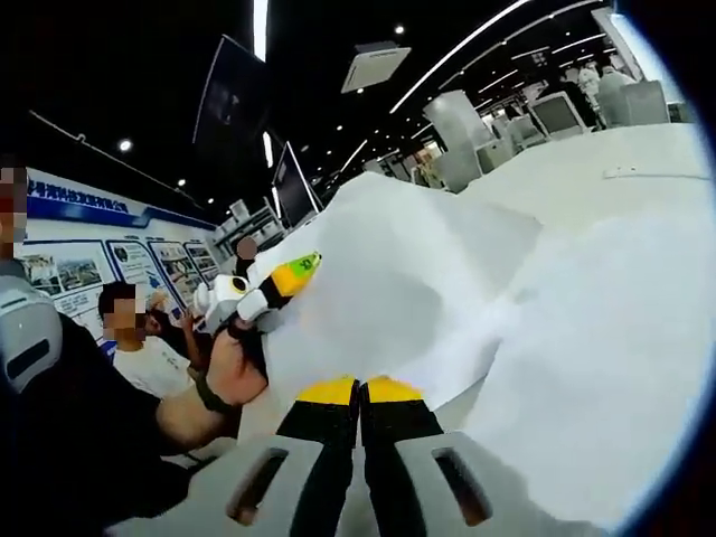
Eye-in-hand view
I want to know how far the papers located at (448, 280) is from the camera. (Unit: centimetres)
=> 16.6 cm
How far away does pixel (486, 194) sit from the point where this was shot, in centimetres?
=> 46.6 cm
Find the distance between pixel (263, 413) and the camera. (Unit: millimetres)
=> 199 mm
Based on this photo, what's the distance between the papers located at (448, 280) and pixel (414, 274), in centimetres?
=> 2.7 cm
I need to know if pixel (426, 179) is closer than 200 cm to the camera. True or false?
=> false
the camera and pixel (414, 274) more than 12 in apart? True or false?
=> false
